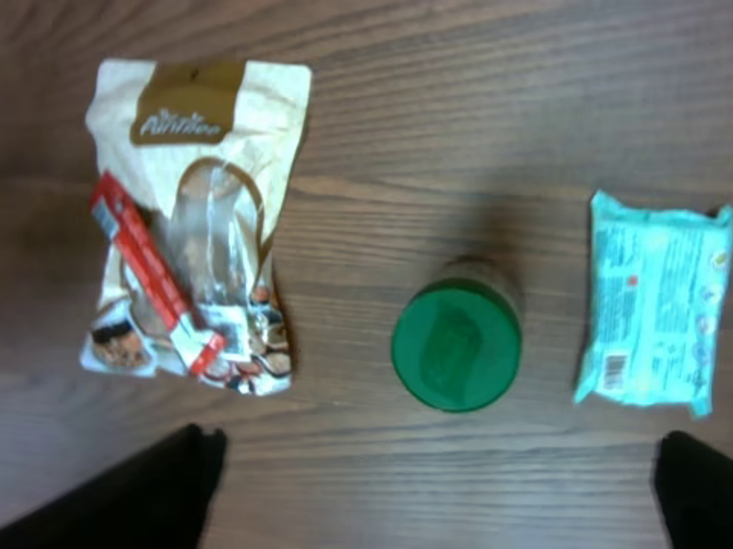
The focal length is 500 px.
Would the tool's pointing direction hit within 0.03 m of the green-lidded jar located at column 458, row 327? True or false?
False.
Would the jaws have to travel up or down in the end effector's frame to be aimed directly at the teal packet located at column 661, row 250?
Down.
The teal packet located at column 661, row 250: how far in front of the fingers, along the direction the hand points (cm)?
Approximately 18.5 cm.
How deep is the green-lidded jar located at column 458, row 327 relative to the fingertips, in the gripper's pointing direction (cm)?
Approximately 13.9 cm.
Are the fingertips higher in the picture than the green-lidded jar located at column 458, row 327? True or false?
False.
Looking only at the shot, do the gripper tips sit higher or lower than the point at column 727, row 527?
Higher.
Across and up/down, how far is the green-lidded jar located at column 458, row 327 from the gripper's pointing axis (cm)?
Right by 0.9 cm; down by 5.5 cm.
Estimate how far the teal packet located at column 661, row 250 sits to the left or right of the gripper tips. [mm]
Right by 123 mm.
